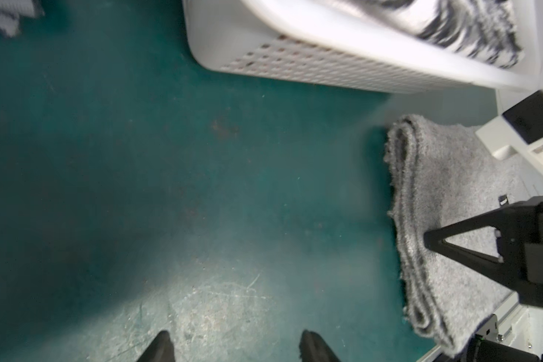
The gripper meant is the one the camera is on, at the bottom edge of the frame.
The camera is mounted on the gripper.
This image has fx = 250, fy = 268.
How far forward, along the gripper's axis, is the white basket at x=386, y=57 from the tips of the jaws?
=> Roughly 6 cm.
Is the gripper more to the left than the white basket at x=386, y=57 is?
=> yes
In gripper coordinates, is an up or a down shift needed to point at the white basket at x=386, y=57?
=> Up.
